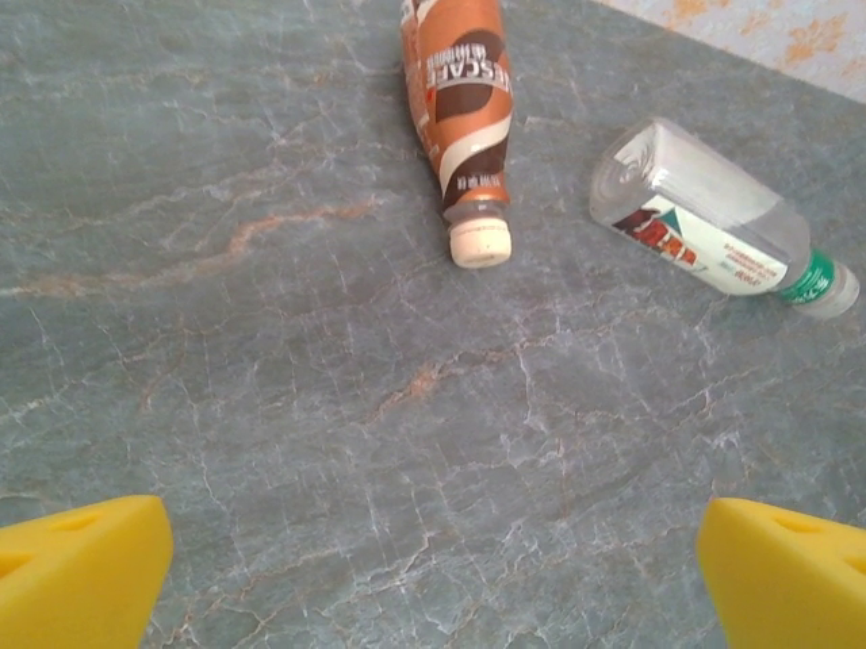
### To guard the brown-and-orange bottle at (455, 60) against a sideways collision with the white-label bottle at (666, 189), on which side of the brown-and-orange bottle at (455, 60) should a bumper go, right or left?
right

### If your eyes travel up the frame, which of the brown-and-orange bottle at (455, 60) or the white-label bottle at (666, 189) is the final one they meet?
the brown-and-orange bottle

### Would a gripper moving from the brown-and-orange bottle at (455, 60) to the white-label bottle at (666, 189) need to go rightward in the frame?
yes

